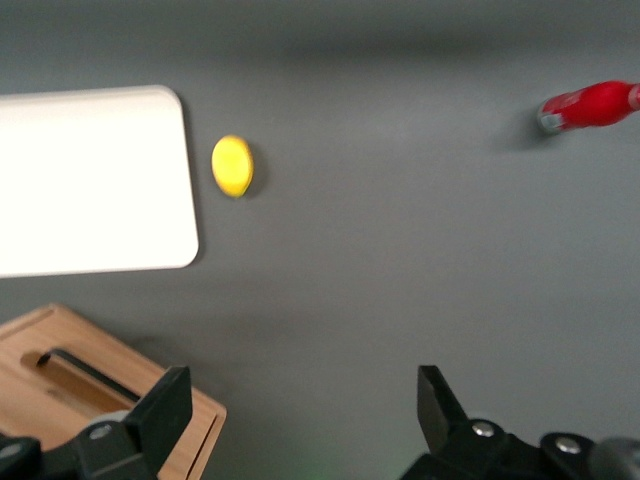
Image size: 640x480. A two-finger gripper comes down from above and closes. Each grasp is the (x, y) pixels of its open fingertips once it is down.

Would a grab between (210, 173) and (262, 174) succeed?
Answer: Yes

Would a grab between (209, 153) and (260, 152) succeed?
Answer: Yes

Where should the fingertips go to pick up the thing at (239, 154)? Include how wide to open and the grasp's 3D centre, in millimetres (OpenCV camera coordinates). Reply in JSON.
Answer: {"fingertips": [[211, 166], [261, 166]], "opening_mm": 75, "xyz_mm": [-133, -111, 577]}

